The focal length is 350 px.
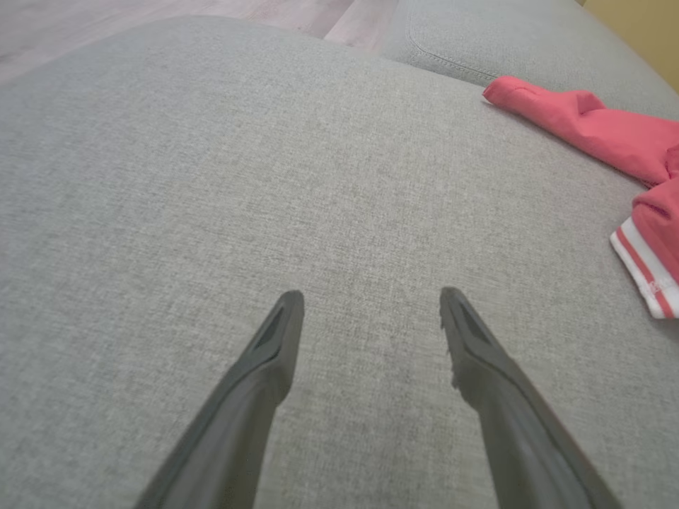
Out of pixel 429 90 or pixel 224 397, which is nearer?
pixel 224 397

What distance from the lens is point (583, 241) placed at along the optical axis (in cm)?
17.2

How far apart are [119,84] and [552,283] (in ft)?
0.880

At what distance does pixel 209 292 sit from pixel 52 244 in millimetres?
64

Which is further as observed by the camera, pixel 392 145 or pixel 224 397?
pixel 392 145

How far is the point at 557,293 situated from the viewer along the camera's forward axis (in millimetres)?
148

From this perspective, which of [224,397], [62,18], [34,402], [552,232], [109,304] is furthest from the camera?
[62,18]

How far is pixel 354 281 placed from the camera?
14.0 centimetres

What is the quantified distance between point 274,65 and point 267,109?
70 millimetres

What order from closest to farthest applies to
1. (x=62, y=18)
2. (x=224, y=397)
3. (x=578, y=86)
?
1. (x=224, y=397)
2. (x=578, y=86)
3. (x=62, y=18)

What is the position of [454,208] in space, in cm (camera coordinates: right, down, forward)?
(5.9, -2.4, 17.5)

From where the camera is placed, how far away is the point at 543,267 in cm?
15.6

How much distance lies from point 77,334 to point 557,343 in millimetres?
175

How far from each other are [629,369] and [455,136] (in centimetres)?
16.4

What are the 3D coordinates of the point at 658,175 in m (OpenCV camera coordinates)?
(0.220, -0.055, 0.217)

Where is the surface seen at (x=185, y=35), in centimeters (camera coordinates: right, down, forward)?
(-12.1, -17.4, 28.7)

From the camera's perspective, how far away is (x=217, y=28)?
0.312 meters

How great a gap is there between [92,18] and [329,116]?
1334 mm

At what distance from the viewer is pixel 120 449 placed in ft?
0.324

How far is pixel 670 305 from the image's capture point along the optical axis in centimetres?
13.8

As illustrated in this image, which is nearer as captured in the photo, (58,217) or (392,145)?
(58,217)

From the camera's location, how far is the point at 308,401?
0.362 feet

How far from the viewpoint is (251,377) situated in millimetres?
76
